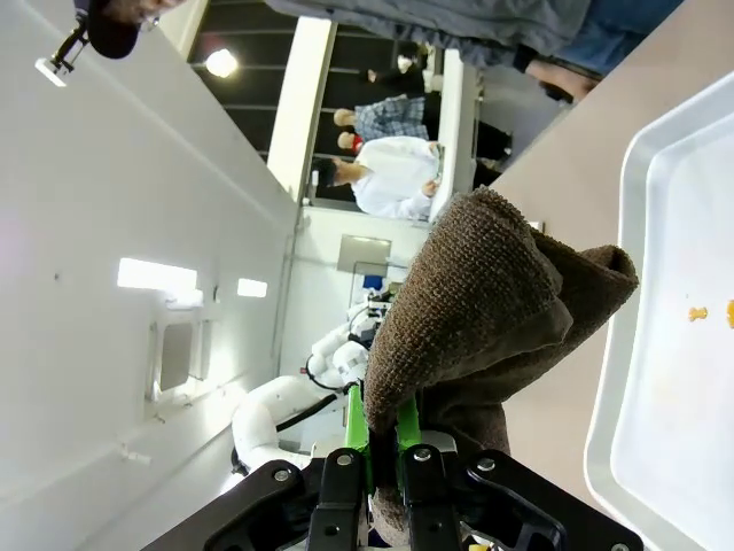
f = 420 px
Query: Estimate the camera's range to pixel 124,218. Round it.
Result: It's roughly 2.21 meters from the lens.
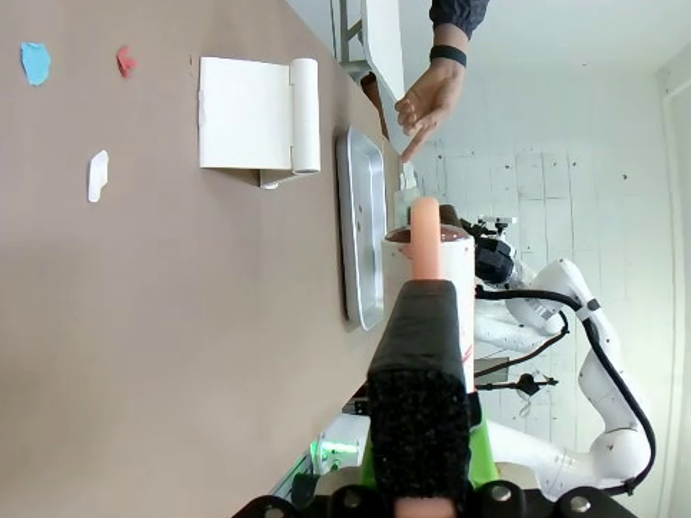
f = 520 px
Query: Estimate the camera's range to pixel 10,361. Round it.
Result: It's roughly 0.23 meters from the lens.
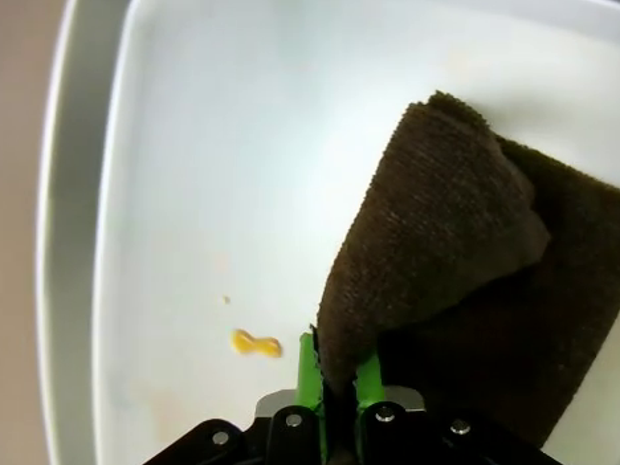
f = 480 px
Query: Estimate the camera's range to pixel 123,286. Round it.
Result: It's roughly 0.21 meters from the lens.
